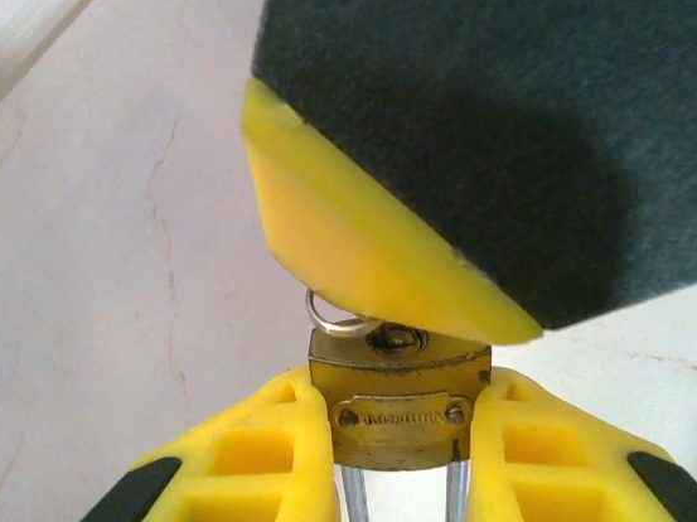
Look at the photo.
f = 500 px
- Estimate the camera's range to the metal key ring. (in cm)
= 8.4
